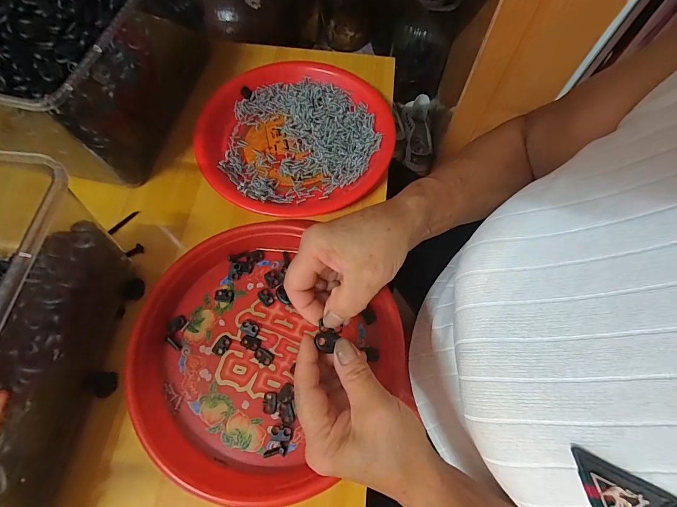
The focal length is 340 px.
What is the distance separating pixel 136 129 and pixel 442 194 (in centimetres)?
39.1

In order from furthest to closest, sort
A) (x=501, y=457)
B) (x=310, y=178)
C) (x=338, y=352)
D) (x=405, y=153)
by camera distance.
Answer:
(x=405, y=153)
(x=310, y=178)
(x=338, y=352)
(x=501, y=457)

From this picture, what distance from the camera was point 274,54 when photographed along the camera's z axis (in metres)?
0.51

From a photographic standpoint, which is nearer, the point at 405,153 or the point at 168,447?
the point at 168,447

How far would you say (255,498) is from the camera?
0.26 m

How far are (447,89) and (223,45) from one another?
2.553 ft

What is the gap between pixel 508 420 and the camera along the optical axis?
192 millimetres

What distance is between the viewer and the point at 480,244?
243 millimetres

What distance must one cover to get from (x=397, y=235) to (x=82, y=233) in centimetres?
25.6

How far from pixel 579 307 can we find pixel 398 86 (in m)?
1.00

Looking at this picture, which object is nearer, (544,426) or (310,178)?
(544,426)

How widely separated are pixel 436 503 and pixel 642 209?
0.20m

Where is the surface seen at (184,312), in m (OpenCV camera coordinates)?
(-0.155, 0.059, 0.342)

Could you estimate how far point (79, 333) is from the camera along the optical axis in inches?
10.97

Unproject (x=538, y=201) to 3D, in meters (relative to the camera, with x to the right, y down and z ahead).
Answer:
(0.130, -0.034, 0.222)

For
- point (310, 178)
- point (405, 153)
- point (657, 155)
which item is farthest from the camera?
point (405, 153)

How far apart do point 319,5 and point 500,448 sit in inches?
46.67

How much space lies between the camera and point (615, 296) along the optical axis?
0.540ft

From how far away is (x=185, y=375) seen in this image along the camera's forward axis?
314 millimetres

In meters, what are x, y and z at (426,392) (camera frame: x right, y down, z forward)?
(0.090, 0.143, 0.350)

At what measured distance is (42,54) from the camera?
33.4 centimetres

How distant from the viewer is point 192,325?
332 mm

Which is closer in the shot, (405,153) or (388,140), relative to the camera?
(388,140)
